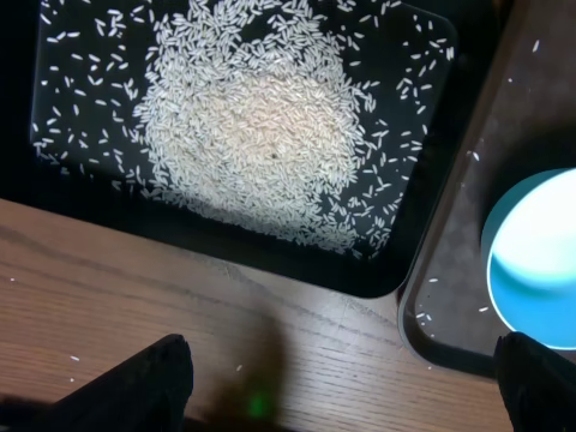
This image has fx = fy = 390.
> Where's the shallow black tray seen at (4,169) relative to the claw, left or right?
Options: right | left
left
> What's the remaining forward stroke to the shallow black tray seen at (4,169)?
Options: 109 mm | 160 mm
160 mm
